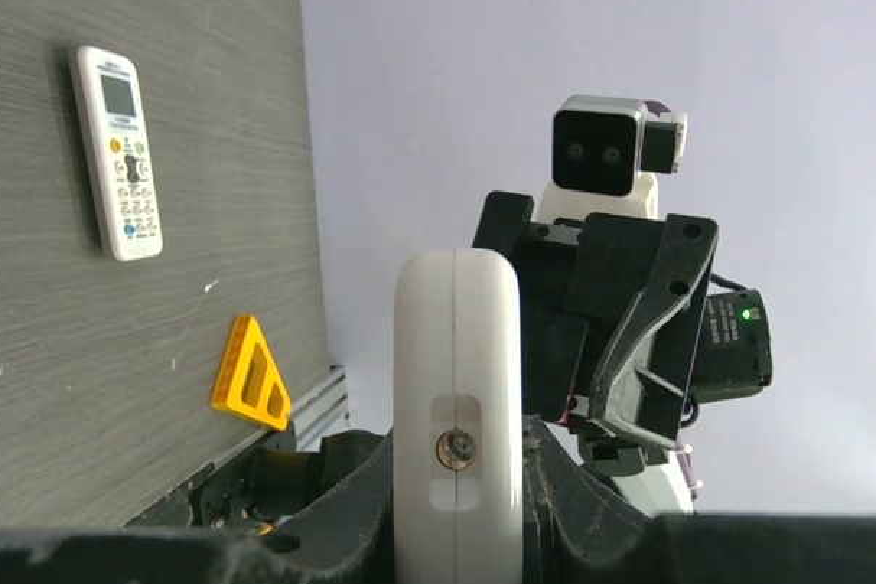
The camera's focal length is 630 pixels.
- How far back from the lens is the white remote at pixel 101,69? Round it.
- 39 cm
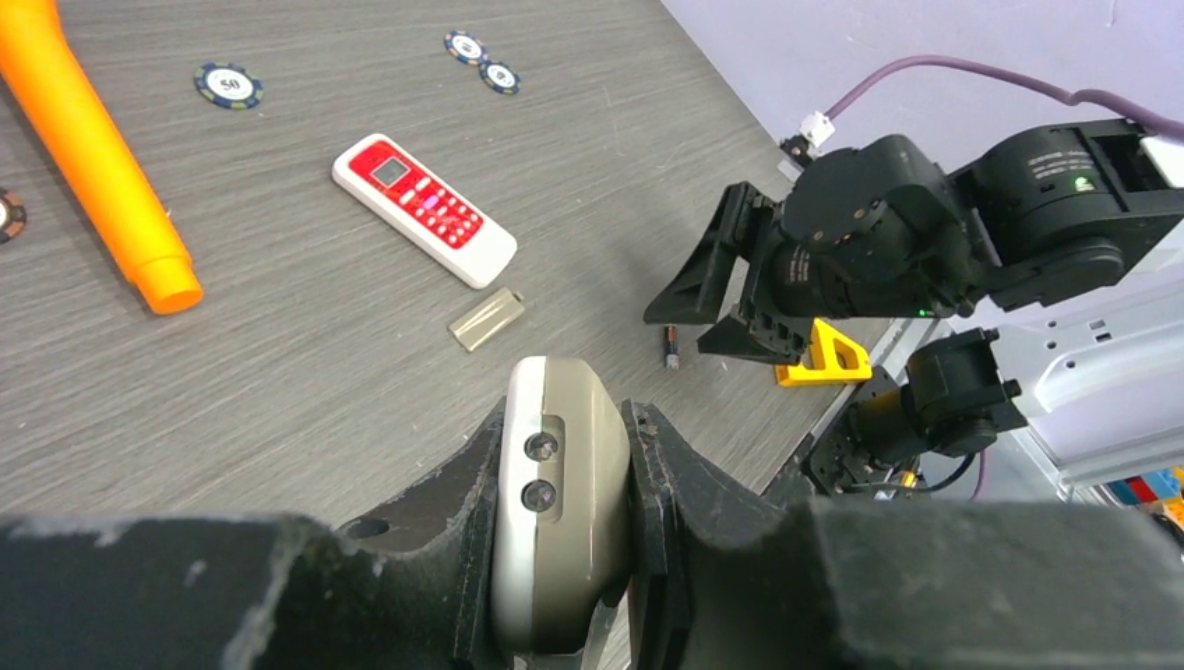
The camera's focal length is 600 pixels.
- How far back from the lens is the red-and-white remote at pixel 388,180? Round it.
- 42 cm
